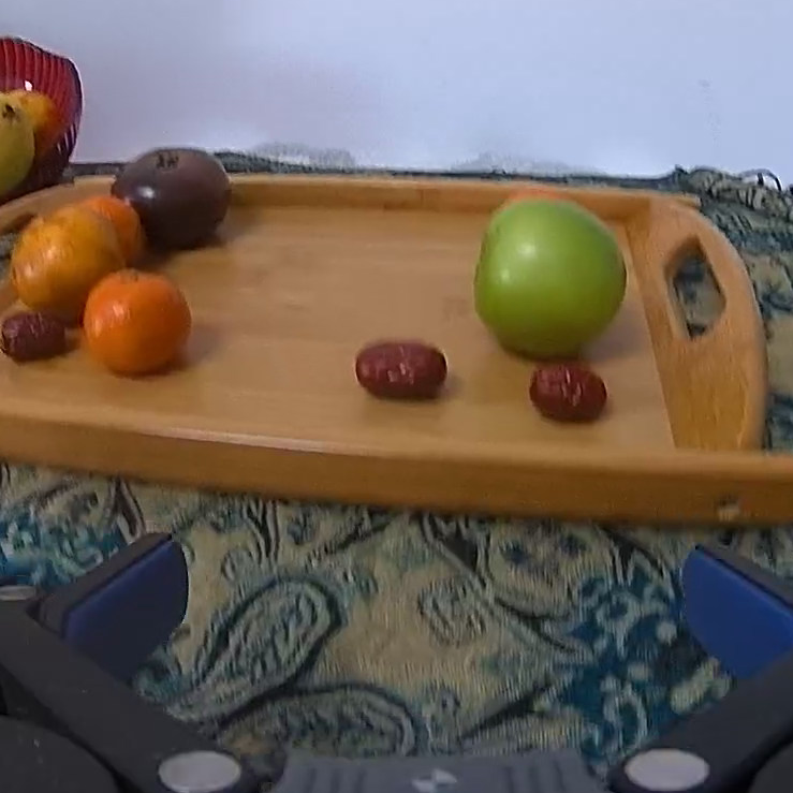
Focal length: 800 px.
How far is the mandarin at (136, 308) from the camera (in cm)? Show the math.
Physical size ≈ 4.1 cm
Opposite edges: (136, 270), (136, 378)
Apparent size = 378 − 270 = 108 px
Depth = focal length × physical size ÷ apparent size = 800 × 4.1 ÷ 108 = 30.4 cm
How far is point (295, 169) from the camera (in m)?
0.599
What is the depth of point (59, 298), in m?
0.312
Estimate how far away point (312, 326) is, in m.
0.330
